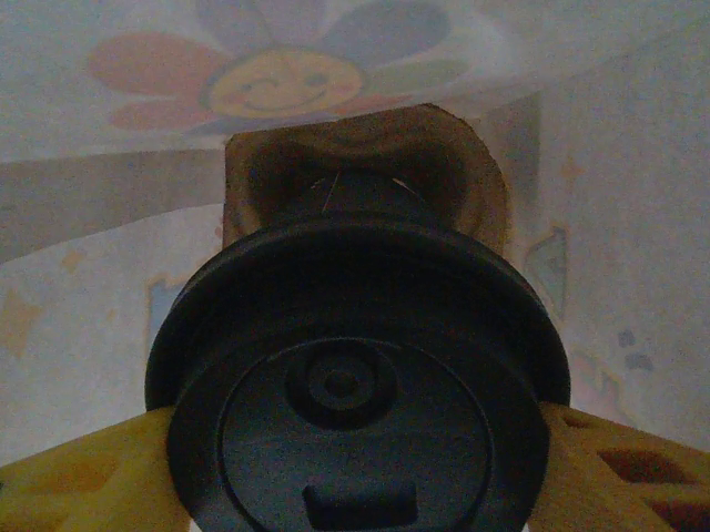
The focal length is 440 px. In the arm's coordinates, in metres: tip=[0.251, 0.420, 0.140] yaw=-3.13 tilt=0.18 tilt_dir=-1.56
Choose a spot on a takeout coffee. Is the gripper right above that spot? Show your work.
Takeout coffee: at (345, 356)
Where the gripper would land: (356, 431)
Offset right in the image ≈ -0.002 m
Offset up in the image ≈ 0.027 m
Image right, in the arm's axes = (cos(yaw), sin(yaw)) = (cos(-3.13), sin(-3.13)) = (-1.000, -0.012)
Image up, in the arm's axes = (-sin(yaw), cos(yaw)) = (0.012, -1.000)
Move = offset right × image right + offset up × image up = -0.002 × (-1.000, -0.012) + 0.027 × (0.012, -1.000) = (0.002, -0.027) m
Target = tip + move = (0.251, 0.420) + (0.002, -0.027) = (0.253, 0.393) m
Length of the move = √(0.002² + (-0.027)²) = 0.027 m
Lined up (within 0.02 m)? 0.027 ≥ 0.02, so no
